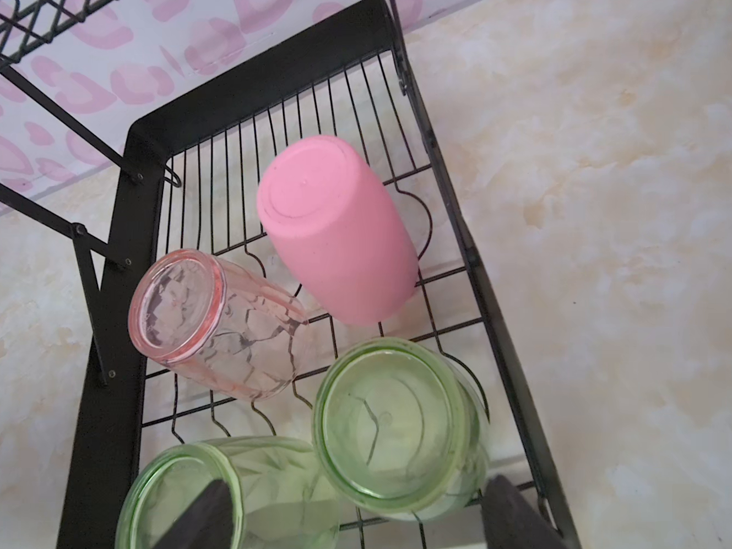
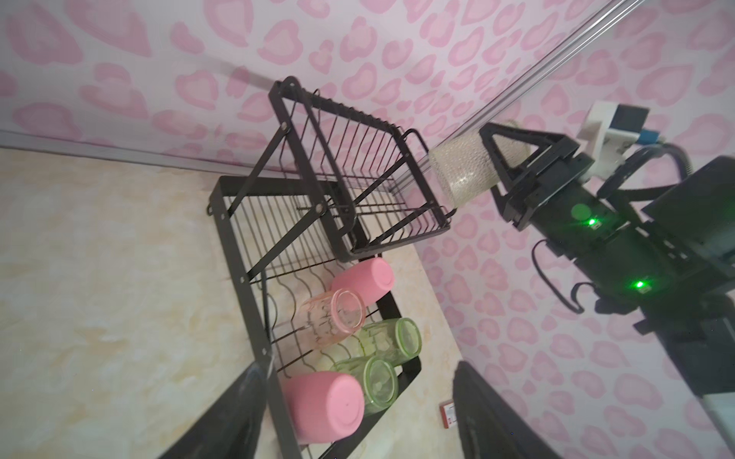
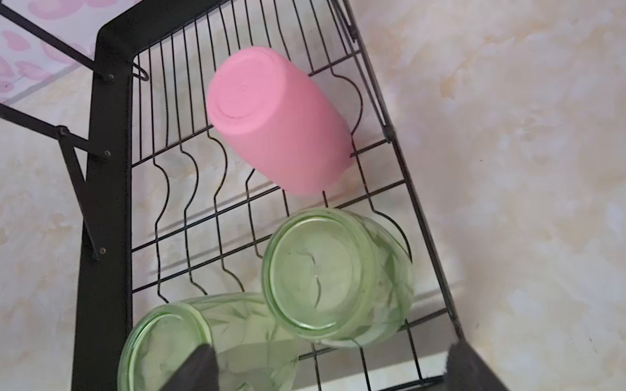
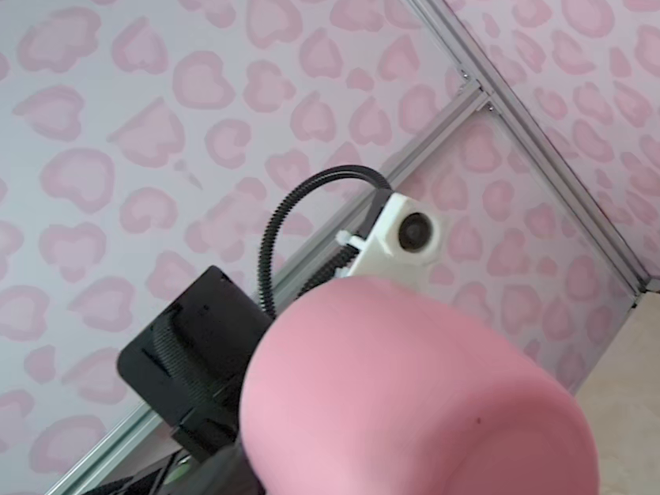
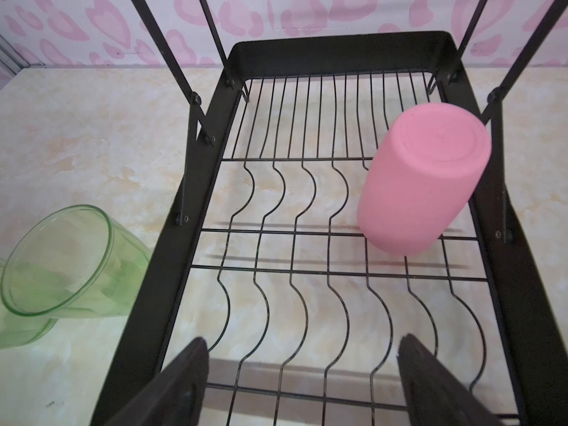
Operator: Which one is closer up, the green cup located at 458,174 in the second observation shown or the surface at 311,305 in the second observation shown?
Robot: the green cup located at 458,174 in the second observation shown
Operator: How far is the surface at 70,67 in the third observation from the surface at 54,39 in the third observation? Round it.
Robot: 27 cm
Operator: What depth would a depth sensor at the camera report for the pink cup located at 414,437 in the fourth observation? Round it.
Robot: 12 cm
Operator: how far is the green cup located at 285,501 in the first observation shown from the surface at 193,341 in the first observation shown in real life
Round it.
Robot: 9 cm
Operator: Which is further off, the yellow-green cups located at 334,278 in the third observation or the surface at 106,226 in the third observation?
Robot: the surface at 106,226 in the third observation
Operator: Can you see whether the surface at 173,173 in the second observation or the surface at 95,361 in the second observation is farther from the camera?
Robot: the surface at 173,173 in the second observation
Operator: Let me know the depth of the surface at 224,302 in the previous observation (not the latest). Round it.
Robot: 35 cm
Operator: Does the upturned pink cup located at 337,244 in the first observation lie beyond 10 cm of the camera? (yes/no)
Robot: yes
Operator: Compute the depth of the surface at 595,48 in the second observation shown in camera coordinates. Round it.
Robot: 57 cm
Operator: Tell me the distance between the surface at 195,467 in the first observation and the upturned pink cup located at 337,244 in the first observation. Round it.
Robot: 12 cm
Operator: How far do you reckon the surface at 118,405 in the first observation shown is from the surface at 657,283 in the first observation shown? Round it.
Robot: 39 cm
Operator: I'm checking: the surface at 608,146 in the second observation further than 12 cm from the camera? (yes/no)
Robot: yes
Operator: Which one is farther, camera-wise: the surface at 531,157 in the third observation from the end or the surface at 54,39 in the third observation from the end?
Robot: the surface at 54,39 in the third observation from the end
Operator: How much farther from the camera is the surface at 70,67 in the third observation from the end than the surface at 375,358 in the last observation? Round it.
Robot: 37 cm
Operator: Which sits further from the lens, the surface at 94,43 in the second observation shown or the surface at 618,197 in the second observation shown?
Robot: the surface at 94,43 in the second observation shown
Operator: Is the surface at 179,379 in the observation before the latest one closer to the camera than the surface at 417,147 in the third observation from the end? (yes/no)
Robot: no
